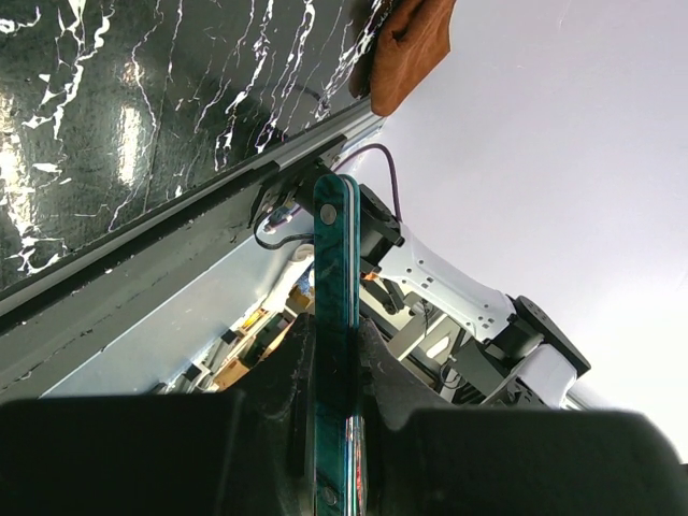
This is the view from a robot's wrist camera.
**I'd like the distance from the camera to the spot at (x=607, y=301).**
Somewhere near 0.772 m.

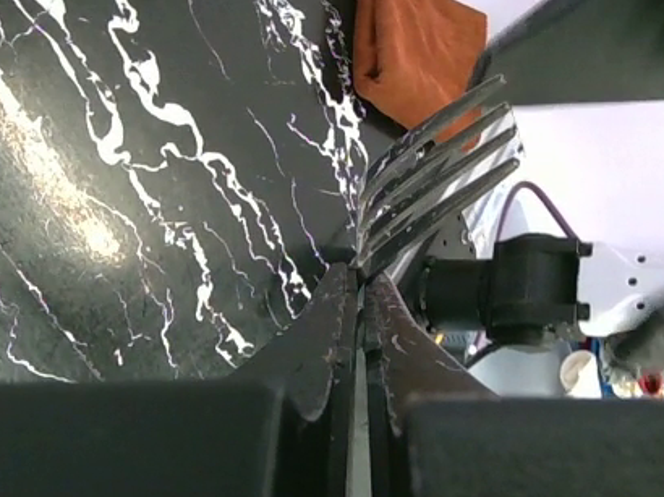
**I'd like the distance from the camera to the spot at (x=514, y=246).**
Somewhere near 0.486 m.

